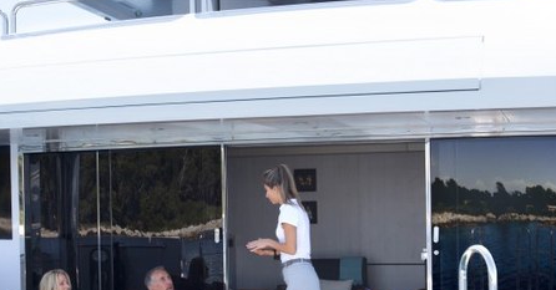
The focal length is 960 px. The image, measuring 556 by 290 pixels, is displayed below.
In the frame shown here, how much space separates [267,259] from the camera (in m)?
12.0

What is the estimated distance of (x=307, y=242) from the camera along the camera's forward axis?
20.6 ft

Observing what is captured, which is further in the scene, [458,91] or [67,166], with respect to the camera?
[67,166]

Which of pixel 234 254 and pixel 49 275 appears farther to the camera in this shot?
pixel 234 254

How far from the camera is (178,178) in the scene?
27.0 ft

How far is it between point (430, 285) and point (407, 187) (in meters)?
4.56

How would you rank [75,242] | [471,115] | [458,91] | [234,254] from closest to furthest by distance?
[458,91] → [471,115] → [75,242] → [234,254]

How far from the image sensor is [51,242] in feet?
27.9

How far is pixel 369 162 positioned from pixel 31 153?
192 inches

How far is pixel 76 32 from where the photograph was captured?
7073 mm

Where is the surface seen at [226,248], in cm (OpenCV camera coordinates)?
(-44, 88, 812)

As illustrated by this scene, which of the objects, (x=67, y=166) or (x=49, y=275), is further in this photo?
(x=67, y=166)

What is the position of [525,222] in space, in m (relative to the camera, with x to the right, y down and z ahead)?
(1.93, 0.61, 7.52)

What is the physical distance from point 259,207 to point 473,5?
20.9 ft

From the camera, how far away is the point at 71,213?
8466 millimetres

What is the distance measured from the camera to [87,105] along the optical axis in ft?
20.8

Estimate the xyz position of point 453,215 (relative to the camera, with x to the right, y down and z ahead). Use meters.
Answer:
(1.38, 0.56, 7.58)

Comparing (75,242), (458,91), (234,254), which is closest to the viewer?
(458,91)

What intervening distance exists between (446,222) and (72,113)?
307 cm

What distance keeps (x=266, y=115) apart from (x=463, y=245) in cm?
247

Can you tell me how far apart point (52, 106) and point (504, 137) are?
3.44 meters

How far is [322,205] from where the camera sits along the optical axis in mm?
12158

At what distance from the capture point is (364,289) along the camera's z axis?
10864mm
